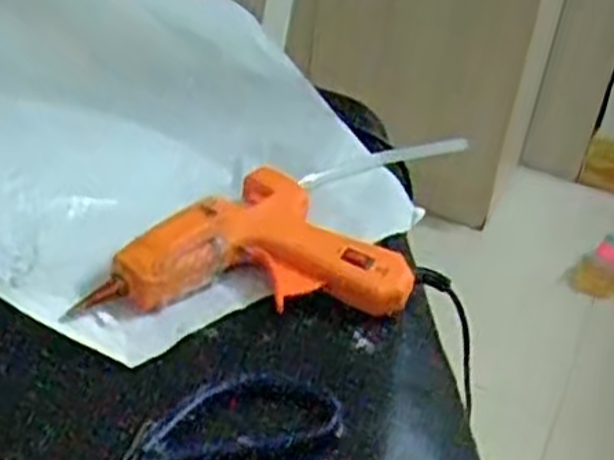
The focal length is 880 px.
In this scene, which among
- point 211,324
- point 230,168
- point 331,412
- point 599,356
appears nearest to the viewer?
point 331,412

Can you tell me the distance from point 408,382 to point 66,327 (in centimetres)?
16.0

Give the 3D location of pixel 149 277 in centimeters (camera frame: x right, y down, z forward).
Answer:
(-7.4, 2.2, 41.6)

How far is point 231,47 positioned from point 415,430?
0.857ft

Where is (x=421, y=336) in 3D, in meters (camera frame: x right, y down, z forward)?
(0.059, 0.055, 0.451)

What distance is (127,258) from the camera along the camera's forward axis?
0.417 metres

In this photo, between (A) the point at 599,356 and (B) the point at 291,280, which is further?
(A) the point at 599,356

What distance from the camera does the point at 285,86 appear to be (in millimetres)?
538

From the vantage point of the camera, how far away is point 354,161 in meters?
0.530

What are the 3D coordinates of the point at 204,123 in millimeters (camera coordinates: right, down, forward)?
(-61, -64, 531)

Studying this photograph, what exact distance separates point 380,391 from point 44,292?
162 millimetres

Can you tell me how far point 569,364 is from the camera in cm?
159.7

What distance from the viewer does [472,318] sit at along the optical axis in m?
1.738

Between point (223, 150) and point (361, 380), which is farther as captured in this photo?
point (223, 150)

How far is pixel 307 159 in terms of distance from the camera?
53.2cm

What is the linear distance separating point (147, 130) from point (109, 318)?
0.502ft

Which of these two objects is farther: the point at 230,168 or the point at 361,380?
the point at 230,168

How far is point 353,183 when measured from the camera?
1.692ft

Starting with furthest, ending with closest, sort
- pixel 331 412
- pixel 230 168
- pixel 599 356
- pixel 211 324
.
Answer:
pixel 599 356 > pixel 230 168 > pixel 211 324 > pixel 331 412

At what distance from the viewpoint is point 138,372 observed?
0.395 m

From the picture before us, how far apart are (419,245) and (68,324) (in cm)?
116.3

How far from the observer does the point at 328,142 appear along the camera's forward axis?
53.5 centimetres

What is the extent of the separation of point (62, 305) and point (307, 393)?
0.121m
